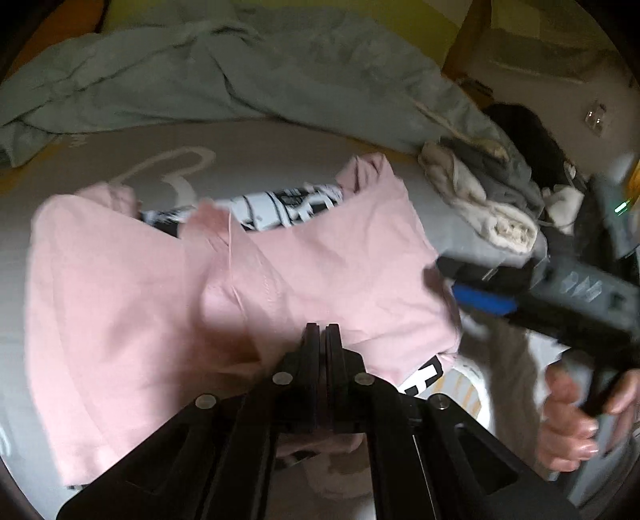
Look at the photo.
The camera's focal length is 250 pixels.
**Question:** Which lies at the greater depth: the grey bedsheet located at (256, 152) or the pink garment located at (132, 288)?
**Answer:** The grey bedsheet.

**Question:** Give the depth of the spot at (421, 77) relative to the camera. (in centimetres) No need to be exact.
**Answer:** 43 centimetres.

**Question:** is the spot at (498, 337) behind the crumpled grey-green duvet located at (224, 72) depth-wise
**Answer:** No.

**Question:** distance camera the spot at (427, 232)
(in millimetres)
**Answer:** 244 millimetres.

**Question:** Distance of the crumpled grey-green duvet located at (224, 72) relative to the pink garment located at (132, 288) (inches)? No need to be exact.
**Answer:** 14 inches.

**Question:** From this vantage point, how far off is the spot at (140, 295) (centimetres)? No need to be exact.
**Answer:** 9 centimetres.

